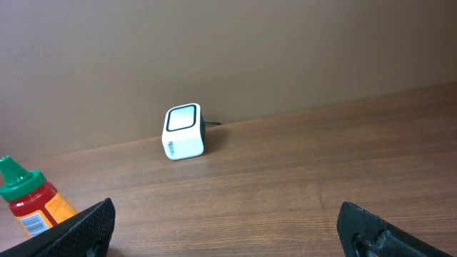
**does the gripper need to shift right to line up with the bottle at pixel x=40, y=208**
No.

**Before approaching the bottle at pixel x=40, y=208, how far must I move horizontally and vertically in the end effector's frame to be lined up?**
Left 21.1 centimeters / down 11.9 centimeters.

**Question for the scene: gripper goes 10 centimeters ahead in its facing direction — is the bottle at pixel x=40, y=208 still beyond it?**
Yes.

